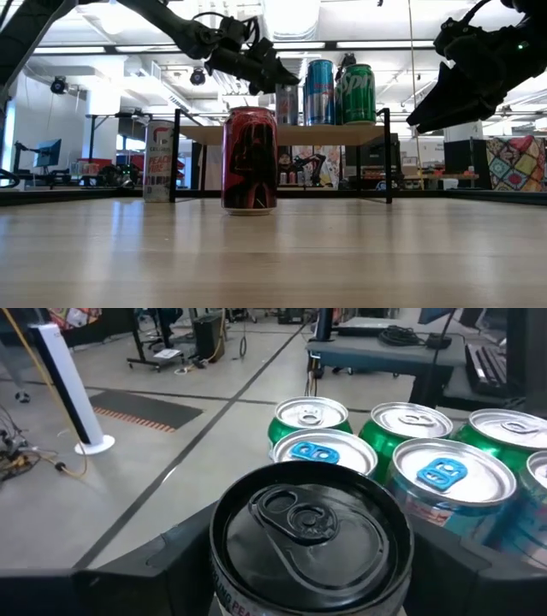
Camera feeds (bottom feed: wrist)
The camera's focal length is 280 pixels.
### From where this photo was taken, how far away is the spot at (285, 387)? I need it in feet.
10.7 ft

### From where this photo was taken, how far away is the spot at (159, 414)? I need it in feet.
9.0 ft

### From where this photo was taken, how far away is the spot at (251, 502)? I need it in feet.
0.3 ft

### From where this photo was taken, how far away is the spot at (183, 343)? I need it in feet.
14.6 ft

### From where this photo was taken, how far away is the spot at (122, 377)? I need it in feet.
12.0 ft

